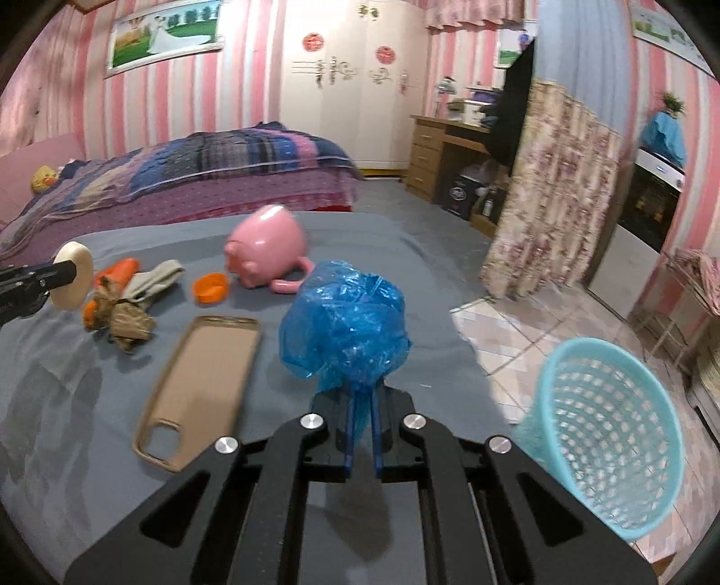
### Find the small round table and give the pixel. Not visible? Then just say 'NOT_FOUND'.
NOT_FOUND

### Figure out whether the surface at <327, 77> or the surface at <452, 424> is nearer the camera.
surface at <452, 424>

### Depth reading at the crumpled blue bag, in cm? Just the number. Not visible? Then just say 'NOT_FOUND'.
10.1

